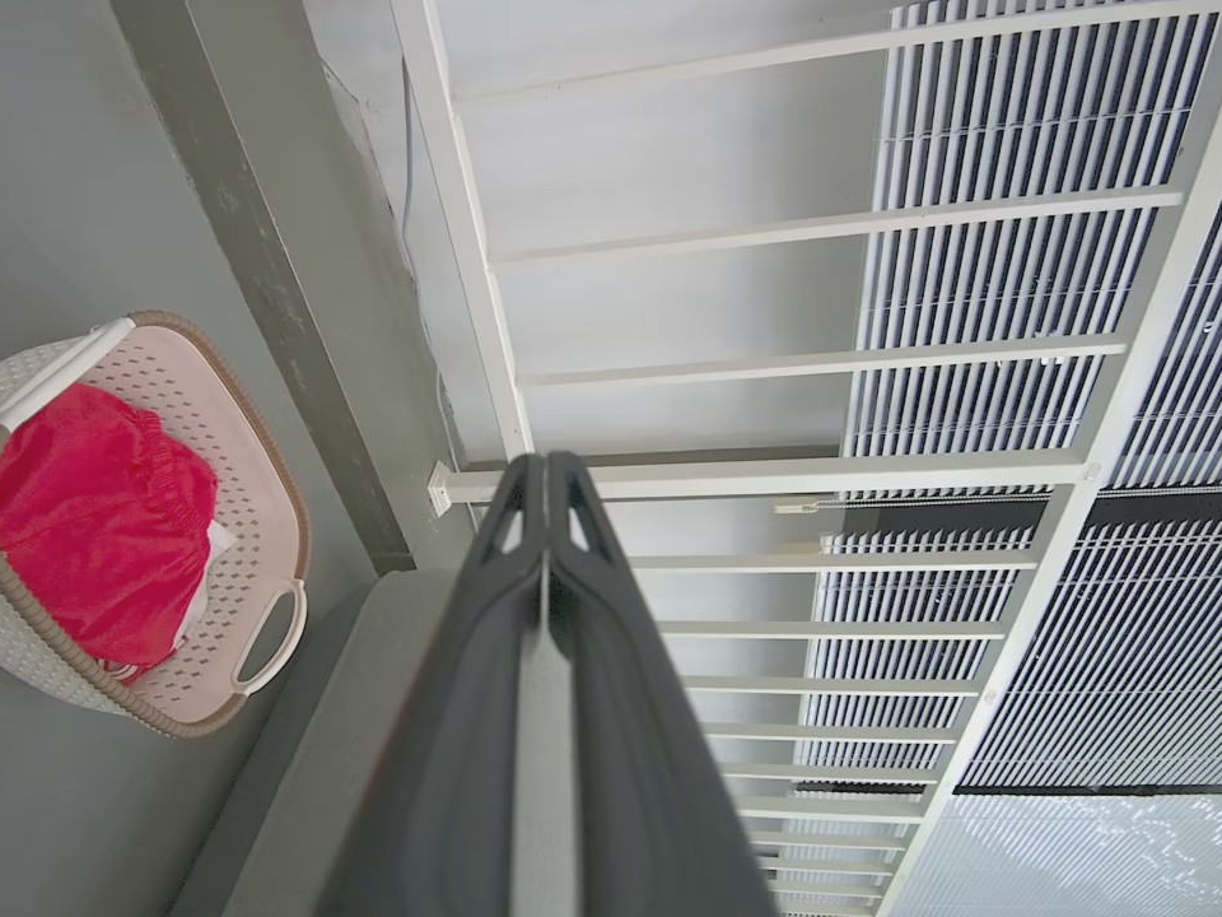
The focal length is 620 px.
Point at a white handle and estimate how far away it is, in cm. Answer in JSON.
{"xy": [294, 583], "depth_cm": 56.1}
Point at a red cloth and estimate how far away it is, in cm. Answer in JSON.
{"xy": [101, 485], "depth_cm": 44.7}
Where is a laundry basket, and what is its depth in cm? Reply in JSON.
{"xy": [147, 358], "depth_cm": 47.0}
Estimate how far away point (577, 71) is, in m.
0.852
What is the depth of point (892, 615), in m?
1.150
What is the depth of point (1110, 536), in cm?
97.1
